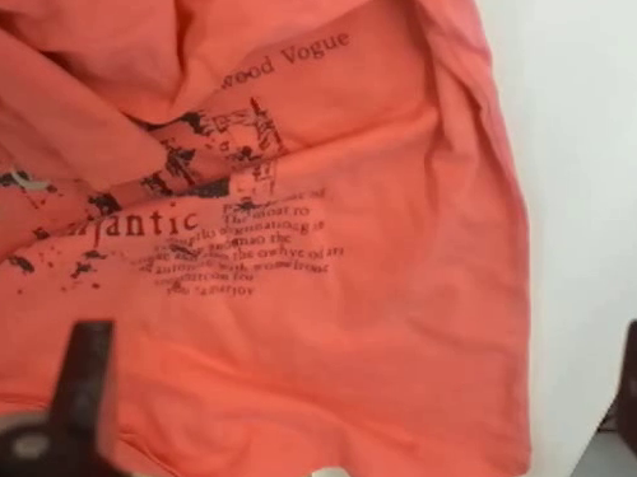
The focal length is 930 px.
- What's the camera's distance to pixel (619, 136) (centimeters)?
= 48.1
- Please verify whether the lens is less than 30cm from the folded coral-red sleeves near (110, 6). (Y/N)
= N
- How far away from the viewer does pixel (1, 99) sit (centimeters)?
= 40.0
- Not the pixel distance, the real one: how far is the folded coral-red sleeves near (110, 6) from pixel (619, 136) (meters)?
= 0.261
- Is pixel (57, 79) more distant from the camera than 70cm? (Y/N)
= N
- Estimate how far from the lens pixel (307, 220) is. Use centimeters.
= 48.4
